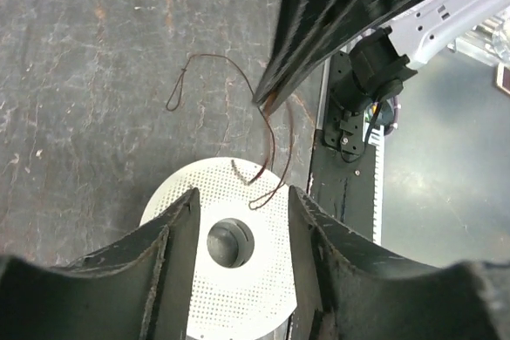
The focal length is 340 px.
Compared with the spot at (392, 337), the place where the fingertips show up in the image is higher.
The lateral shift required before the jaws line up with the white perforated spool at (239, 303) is 0.6 centimetres to the left.
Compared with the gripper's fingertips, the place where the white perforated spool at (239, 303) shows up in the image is lower.
